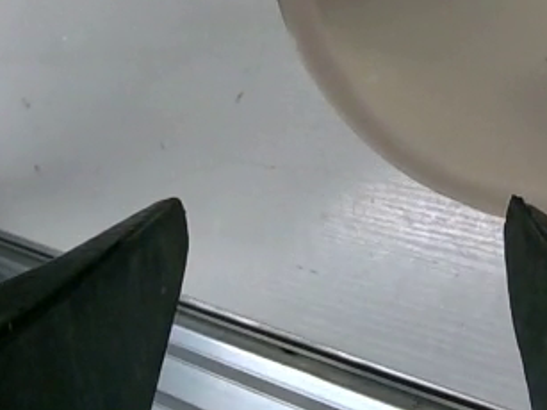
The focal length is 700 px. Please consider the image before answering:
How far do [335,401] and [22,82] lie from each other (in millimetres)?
272

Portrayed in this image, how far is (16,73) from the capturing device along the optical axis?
44.9cm

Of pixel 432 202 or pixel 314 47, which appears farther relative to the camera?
pixel 432 202

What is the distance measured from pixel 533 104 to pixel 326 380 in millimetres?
165

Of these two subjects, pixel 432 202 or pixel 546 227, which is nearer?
pixel 546 227

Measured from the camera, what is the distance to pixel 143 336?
0.421ft

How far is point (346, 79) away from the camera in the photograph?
259 millimetres

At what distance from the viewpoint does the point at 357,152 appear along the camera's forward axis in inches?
12.44

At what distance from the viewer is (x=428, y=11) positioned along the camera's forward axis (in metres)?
0.251

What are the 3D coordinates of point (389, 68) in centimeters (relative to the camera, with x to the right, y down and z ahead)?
(4.4, -5.1, 25.8)

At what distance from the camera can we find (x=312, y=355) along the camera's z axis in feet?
1.131

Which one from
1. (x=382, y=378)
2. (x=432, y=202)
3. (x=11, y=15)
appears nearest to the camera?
(x=432, y=202)

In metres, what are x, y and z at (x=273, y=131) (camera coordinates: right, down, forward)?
(0.000, -0.036, 0.342)

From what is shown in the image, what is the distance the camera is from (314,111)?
327 mm

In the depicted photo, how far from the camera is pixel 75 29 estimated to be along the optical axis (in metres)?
0.414

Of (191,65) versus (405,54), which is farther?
(191,65)

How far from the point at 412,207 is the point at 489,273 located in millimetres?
43

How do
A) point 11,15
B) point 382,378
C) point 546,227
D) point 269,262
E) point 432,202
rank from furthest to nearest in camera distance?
point 11,15
point 269,262
point 382,378
point 432,202
point 546,227

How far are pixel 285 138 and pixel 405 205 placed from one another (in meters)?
0.069

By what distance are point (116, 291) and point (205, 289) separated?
0.267m

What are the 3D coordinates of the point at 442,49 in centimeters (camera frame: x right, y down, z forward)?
(6.4, -5.9, 25.6)

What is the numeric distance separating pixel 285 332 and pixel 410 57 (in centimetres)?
15.7

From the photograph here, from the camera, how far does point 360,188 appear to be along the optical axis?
0.317 m
